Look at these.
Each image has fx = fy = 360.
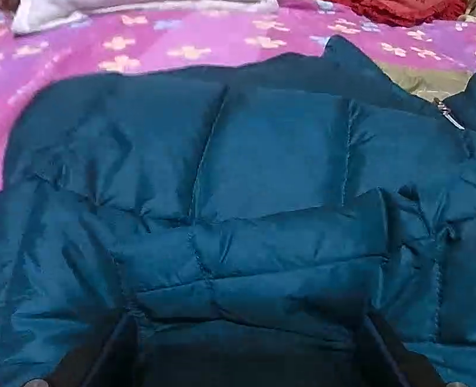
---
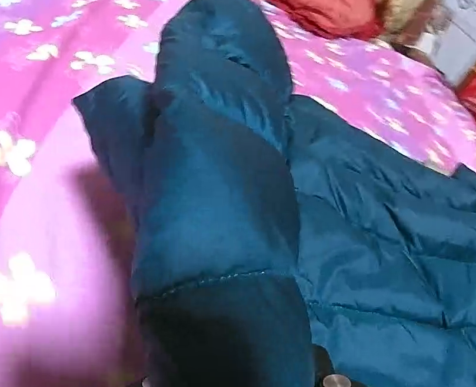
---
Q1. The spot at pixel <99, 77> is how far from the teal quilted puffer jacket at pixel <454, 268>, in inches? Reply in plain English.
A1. About 13.2 inches apart.

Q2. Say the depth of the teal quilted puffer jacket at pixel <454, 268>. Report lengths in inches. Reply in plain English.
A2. That's 7.6 inches.

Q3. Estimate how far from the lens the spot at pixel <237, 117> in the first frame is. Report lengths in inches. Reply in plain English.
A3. Looks like 6.5 inches.

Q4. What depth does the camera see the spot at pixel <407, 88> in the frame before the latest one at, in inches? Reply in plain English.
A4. Maybe 11.0 inches.

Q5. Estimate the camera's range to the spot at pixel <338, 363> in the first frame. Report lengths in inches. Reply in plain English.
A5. The spot at pixel <338, 363> in the first frame sits about 4.1 inches away.

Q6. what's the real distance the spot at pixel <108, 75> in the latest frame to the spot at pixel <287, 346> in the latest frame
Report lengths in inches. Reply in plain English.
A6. It comes to 13.0 inches.

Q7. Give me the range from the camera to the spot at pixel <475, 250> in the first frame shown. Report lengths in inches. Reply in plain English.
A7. 4.7 inches from the camera.

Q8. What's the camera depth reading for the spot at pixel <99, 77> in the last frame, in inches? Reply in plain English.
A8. Its depth is about 12.6 inches.

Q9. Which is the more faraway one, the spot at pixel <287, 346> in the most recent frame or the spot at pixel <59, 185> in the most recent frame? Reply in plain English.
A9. the spot at pixel <59, 185> in the most recent frame

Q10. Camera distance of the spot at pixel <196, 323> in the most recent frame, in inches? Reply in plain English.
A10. 2.8 inches.

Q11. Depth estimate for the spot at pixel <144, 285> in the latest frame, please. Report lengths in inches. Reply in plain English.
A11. I'd estimate 3.2 inches.

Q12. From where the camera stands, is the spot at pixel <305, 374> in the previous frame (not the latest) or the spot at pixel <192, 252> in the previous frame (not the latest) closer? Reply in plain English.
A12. The spot at pixel <305, 374> in the previous frame (not the latest) is closest.

